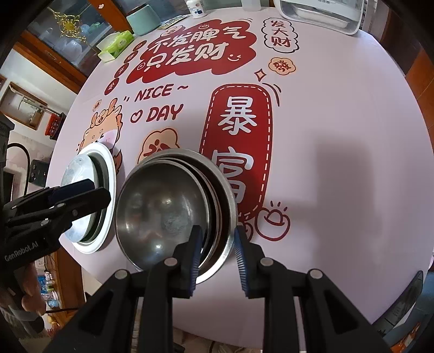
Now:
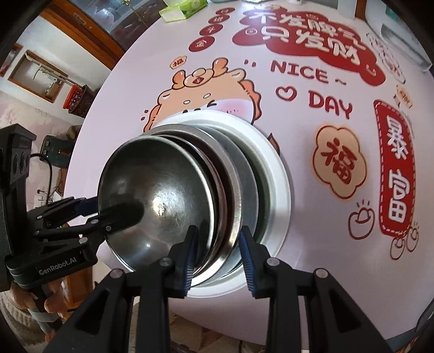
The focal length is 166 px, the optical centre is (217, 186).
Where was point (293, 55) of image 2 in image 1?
[155, 80]
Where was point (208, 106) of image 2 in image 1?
[100, 138]
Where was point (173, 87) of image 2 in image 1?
[90, 126]
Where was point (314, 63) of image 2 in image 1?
[168, 79]
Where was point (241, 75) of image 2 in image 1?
[118, 110]
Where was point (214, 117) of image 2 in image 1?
[95, 146]
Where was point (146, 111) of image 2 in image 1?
[78, 145]
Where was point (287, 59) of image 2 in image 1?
[149, 85]
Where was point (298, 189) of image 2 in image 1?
hidden
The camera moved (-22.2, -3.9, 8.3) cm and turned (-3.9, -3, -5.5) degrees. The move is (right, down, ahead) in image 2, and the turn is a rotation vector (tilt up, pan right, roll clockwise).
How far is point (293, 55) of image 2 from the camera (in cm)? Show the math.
Same point in image 1: (155, 80)
Lens distortion: too large to triangulate
Depth ≈ 19.0 cm
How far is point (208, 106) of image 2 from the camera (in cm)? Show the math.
Same point in image 1: (100, 138)
Lens distortion: too large to triangulate
Depth ≈ 21.4 cm
